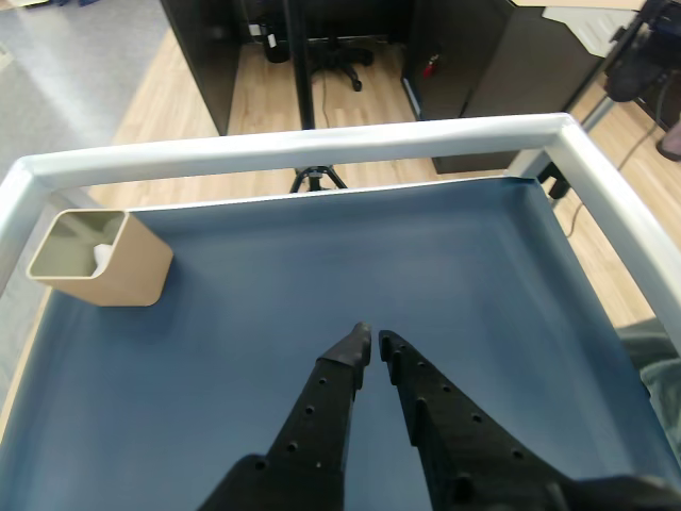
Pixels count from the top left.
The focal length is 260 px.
Query: Please tell me the depth of the spot at pixel <31, 389> as seen from the camera. Answer in mm.
Result: Approximately 182 mm.
